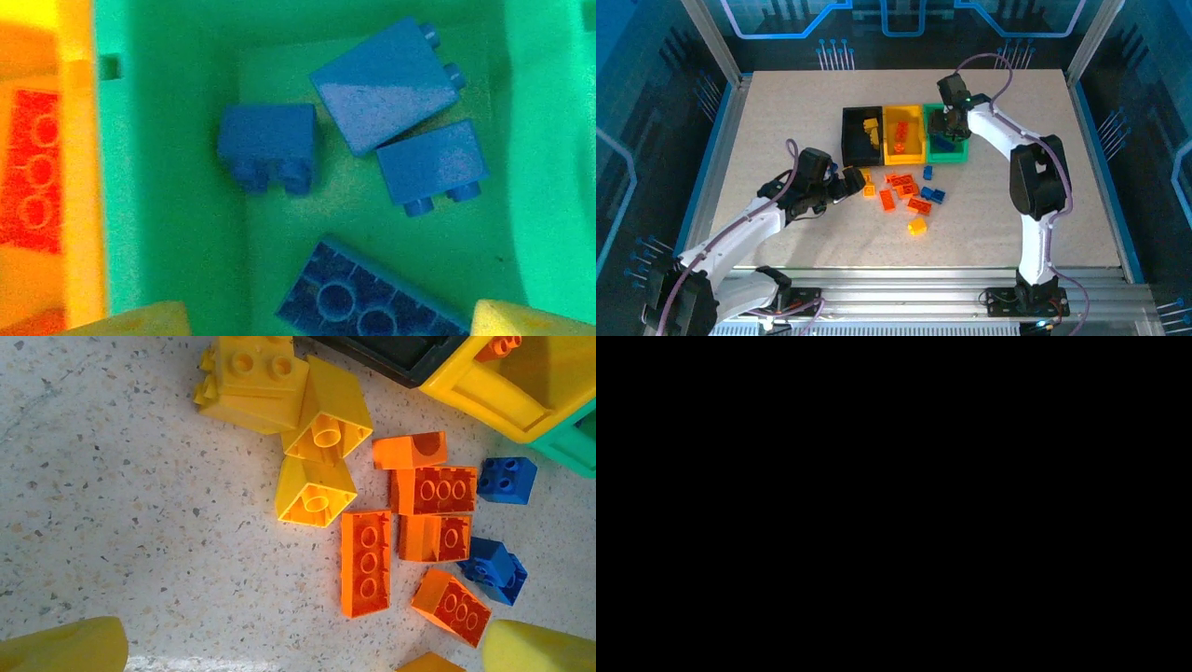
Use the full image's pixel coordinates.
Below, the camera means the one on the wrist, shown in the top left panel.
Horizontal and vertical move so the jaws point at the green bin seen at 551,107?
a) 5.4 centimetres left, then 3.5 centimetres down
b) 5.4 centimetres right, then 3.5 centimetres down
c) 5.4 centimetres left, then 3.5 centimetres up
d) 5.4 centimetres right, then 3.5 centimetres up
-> d
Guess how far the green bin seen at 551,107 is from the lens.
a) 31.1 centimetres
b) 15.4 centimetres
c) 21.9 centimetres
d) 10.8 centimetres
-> d
